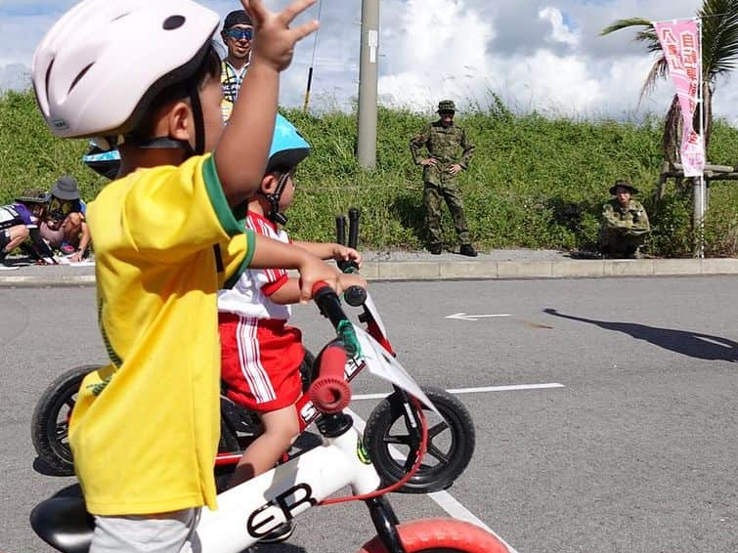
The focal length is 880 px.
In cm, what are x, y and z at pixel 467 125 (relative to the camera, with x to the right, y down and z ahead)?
(210, -322, 1864)

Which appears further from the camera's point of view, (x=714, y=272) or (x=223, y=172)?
(x=714, y=272)

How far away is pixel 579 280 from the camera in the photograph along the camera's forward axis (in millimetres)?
10710

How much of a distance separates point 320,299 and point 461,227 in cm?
1025

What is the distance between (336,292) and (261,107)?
1.87ft

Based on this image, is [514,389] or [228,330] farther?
[514,389]

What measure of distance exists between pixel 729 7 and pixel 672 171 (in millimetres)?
2751

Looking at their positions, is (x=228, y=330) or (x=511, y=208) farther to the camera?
(x=511, y=208)

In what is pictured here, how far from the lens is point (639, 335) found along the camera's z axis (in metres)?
7.06

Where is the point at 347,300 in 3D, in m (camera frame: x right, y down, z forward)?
(-0.05, 0.05, 2.02)

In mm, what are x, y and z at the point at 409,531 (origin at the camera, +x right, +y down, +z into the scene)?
(98, 623, 2165)

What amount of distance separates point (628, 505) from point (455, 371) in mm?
2211

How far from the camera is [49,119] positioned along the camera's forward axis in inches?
64.4

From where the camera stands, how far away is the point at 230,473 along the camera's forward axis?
115 inches

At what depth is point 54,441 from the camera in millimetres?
3795

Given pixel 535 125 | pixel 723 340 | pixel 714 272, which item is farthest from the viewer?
pixel 535 125

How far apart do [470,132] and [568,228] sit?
538cm

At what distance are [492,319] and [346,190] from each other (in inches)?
226

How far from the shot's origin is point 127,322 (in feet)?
5.37

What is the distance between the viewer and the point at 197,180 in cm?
144

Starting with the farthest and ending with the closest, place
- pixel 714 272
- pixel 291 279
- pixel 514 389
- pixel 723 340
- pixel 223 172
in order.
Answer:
pixel 714 272
pixel 723 340
pixel 514 389
pixel 291 279
pixel 223 172

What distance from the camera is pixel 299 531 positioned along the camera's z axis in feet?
10.9

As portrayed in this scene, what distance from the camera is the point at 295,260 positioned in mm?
1992
